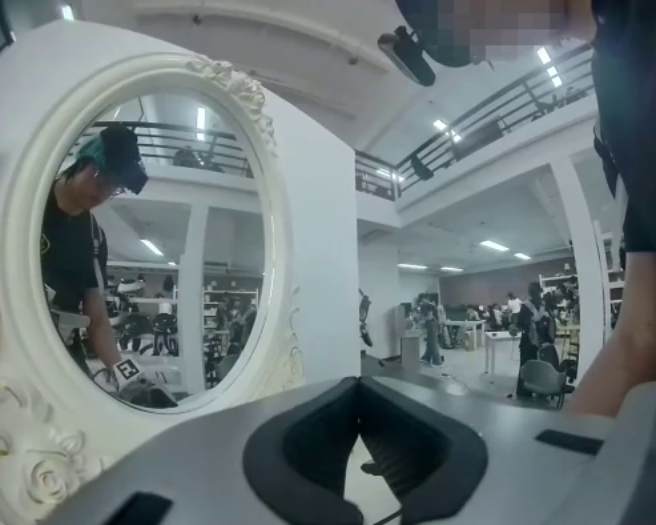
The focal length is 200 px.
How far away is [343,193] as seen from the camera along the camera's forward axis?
105.0 cm

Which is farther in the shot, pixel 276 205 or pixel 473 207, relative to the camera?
pixel 473 207

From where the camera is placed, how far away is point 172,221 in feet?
7.987

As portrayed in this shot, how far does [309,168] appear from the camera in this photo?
0.945 m

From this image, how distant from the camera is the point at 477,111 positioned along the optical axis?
2.123 m

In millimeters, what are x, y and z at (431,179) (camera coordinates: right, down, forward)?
(1629, -1373, 2882)

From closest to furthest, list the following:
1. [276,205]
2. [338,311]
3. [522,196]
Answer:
[276,205] < [338,311] < [522,196]

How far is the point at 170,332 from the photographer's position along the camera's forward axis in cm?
226.5

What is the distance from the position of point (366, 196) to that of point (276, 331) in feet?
10.567

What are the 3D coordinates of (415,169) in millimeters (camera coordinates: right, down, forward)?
(1571, -1738, 3349)

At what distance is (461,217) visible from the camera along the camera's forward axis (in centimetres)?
311.1

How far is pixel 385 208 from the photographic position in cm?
341.4

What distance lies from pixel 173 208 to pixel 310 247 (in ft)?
8.839

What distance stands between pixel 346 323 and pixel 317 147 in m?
0.920

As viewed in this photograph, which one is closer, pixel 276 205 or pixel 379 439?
pixel 379 439

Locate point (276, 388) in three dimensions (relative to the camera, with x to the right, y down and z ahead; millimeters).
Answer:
(-130, 297, 424)

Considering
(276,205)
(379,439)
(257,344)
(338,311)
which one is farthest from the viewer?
(338,311)

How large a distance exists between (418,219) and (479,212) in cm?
108.5

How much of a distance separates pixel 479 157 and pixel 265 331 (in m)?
3.024

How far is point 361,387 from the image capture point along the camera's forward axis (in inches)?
3.71

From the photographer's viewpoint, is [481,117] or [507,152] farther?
[481,117]

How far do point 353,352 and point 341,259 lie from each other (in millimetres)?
447

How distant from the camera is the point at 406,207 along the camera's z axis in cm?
341.5
